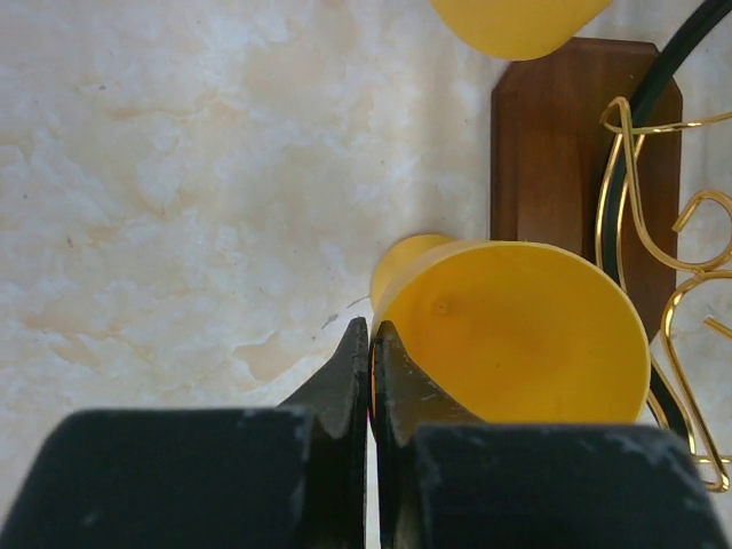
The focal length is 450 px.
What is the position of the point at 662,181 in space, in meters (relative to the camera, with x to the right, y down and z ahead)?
(0.203, -0.065, 0.308)

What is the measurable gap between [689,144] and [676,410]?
0.638ft

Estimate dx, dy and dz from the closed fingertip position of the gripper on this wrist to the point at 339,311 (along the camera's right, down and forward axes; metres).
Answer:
(-0.022, 0.004, 0.139)

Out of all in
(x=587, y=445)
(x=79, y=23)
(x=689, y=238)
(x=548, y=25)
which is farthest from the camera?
(x=689, y=238)

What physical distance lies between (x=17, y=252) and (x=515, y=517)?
0.31 m

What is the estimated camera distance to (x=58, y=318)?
0.26 metres

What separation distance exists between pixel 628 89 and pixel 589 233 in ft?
0.32

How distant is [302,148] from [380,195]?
0.185 feet

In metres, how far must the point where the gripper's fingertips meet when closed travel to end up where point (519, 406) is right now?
0.06

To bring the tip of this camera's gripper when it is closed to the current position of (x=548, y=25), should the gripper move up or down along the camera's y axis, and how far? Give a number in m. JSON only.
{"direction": "up", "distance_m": 0.114}

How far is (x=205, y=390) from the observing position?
279mm

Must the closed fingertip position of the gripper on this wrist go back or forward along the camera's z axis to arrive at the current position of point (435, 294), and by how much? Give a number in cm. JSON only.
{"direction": "forward", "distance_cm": 2.6}

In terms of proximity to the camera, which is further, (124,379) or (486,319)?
(124,379)

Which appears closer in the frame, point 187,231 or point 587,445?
point 587,445

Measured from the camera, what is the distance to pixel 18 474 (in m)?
0.27

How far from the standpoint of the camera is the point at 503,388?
16.8cm

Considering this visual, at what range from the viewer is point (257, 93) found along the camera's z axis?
0.27m

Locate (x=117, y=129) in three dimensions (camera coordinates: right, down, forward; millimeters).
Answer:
(-149, -85, 258)

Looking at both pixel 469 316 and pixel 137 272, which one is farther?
pixel 137 272

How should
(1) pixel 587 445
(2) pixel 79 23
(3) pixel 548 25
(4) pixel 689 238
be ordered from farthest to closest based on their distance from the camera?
(4) pixel 689 238
(2) pixel 79 23
(3) pixel 548 25
(1) pixel 587 445

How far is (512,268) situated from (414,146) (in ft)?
0.52

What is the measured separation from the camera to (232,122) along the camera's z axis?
26.8 centimetres

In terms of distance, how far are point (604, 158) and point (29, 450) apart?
0.40 metres

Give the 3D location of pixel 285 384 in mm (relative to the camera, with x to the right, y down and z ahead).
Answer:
(-56, 70, 287)

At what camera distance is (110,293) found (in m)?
0.27

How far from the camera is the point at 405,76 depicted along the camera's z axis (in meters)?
0.28

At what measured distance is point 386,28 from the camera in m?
0.28
